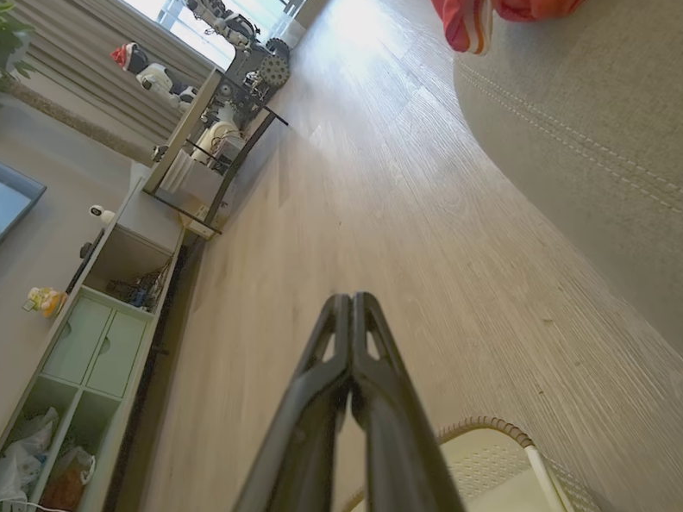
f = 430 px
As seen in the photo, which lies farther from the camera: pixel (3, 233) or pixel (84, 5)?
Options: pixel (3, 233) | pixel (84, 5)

pixel (84, 5)

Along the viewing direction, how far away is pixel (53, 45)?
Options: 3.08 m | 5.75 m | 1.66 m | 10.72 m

3.08 m

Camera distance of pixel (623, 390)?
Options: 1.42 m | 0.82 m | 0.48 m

0.48 m

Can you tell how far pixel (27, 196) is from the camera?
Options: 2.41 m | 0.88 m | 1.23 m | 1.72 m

2.41 m

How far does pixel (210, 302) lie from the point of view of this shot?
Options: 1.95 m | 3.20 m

1.95 m

